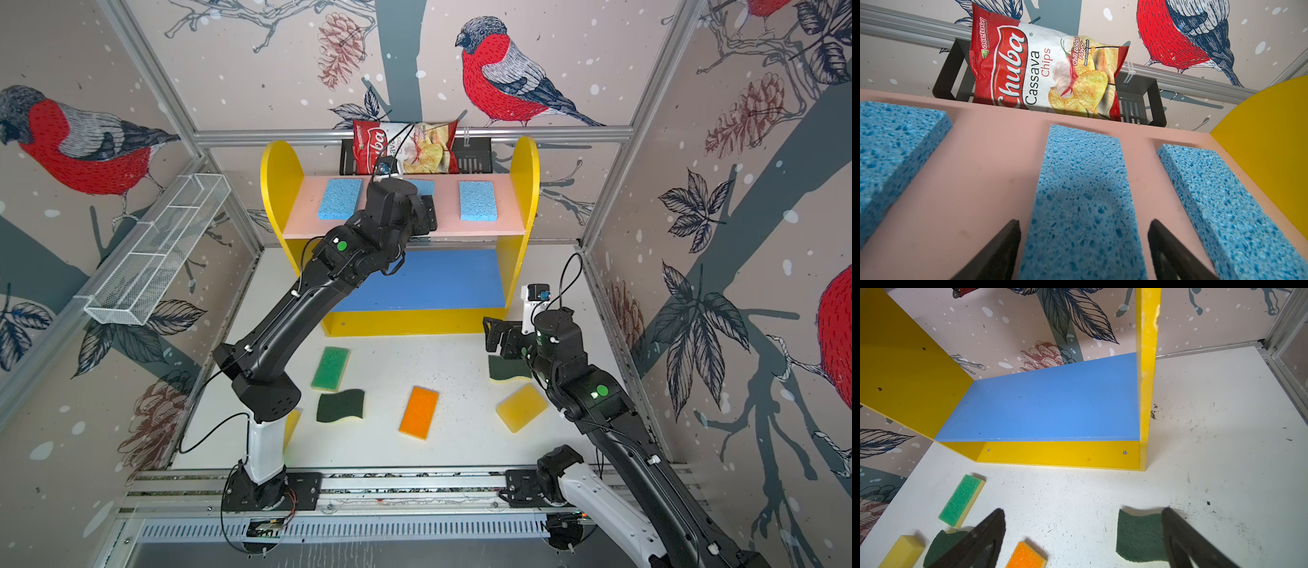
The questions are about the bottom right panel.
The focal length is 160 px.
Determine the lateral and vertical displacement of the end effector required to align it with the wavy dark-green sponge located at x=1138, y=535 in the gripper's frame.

10 centimeters right and 19 centimeters down

